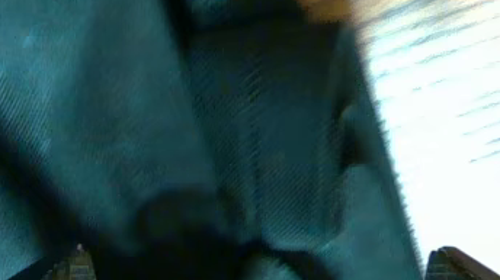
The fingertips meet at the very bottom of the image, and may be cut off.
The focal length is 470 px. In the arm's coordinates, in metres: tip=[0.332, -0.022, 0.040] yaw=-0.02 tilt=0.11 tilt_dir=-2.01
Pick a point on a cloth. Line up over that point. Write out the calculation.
Cloth: at (76, 86)
Where the gripper would land: (263, 161)
Offset right in the picture ≈ -0.050 m
Offset up in the picture ≈ 0.018 m
Picture right, in the arm's axes = (cos(yaw), sin(yaw)) = (cos(-0.02), sin(-0.02)) = (1.000, -0.020)
Picture up, in the arm's axes = (-sin(yaw), cos(yaw)) = (0.020, 1.000)
Move = offset right × picture right + offset up × picture up = -0.050 × (1.000, -0.020) + 0.018 × (0.020, 1.000) = (-0.050, 0.019) m
Goal = tip + move = (0.332, -0.022) + (-0.050, 0.019) = (0.282, -0.003) m
Length of the move = √((-0.050)² + 0.019²) = 0.053 m
Lined up before the move (within 0.02 m)? 0.053 ≥ 0.02, so no
